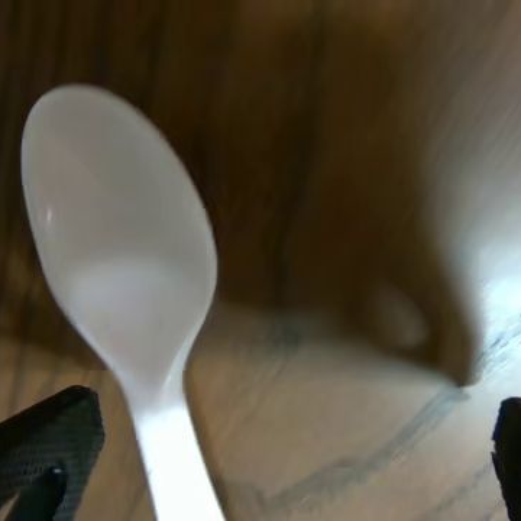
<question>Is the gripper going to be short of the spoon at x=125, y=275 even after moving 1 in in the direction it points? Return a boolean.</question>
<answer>false</answer>
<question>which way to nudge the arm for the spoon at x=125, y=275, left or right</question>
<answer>left</answer>
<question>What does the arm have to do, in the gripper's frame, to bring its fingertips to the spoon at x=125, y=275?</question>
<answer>left by 1.4 in, up by 1.1 in, forward by 0.6 in</answer>
